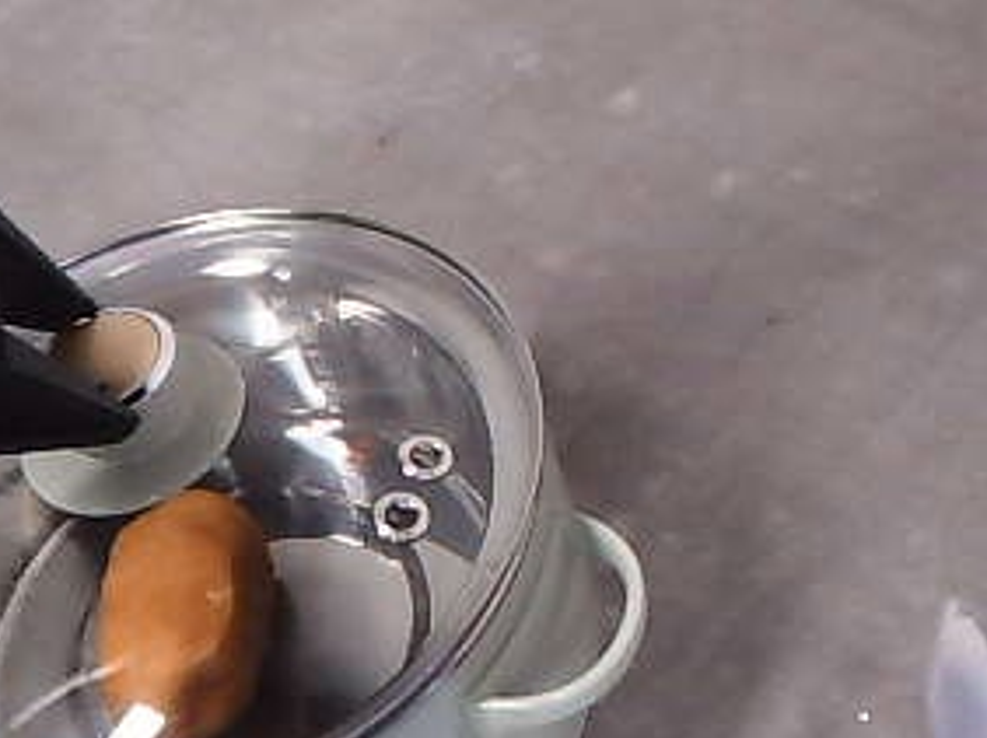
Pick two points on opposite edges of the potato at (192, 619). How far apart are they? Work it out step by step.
Actual span ≈ 5.6 cm
Endpoints: (99, 619), (271, 619)
Span in pixels = 271 - 99 = 172 px
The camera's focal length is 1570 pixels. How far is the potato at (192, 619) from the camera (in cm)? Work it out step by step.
Distance = focal length · actual span / span in pixels = 1570 · 5.6 / 172 = 51.1 cm
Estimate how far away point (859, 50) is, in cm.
76.1
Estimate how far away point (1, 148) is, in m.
0.85
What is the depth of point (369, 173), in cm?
77.6
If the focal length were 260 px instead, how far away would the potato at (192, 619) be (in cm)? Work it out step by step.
Distance = focal length · actual span / span in pixels = 260 · 5.6 / 172 = 8.5 cm
